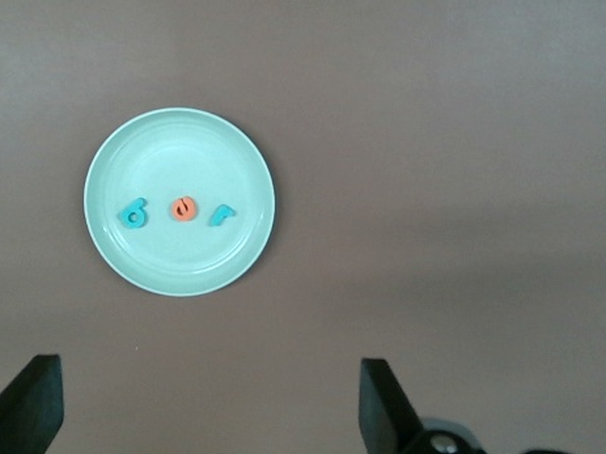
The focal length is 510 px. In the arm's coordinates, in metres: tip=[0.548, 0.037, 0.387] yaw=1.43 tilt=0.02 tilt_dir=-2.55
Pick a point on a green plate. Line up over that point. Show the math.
Green plate: pixel (110, 242)
Spot straight below the gripper: (241, 204)
Gap right in the picture ≈ -0.141 m
Gap up in the picture ≈ -0.038 m
Picture right, in the arm's axes = (cos(yaw), sin(yaw)) = (cos(1.43), sin(1.43)) = (0.140, 0.990)
Picture up, in the arm's axes = (-sin(yaw), cos(yaw)) = (-0.990, 0.140)
Move = gap right × picture right + gap up × picture up = -0.141 × (0.140, 0.990) + (-0.038) × (-0.990, 0.140) = (0.018, -0.145) m
Goal = tip + move = (0.548, 0.037) + (0.018, -0.145) = (0.566, -0.108) m
Distance to move = √(0.018² + (-0.145)²) = 0.146 m
Lined up to begin with (within 0.02 m)? 0.146 ≥ 0.02, so no
